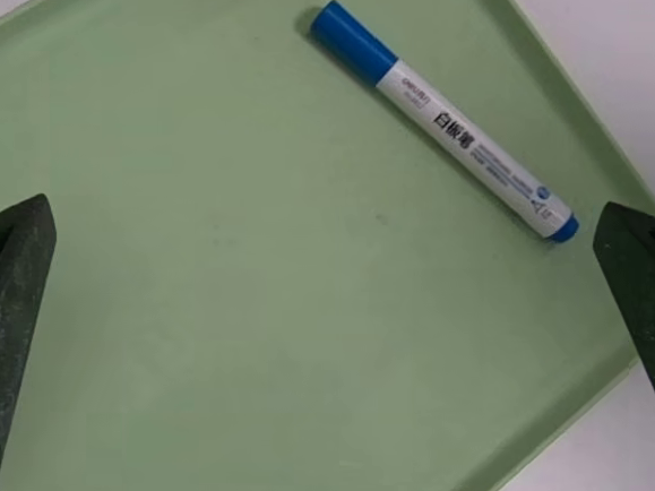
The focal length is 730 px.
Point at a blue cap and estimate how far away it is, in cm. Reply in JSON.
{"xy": [339, 33], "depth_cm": 30.8}
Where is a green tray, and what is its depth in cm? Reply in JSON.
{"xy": [325, 341], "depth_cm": 30.2}
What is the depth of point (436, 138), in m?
0.315
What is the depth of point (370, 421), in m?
0.300
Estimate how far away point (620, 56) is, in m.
0.350
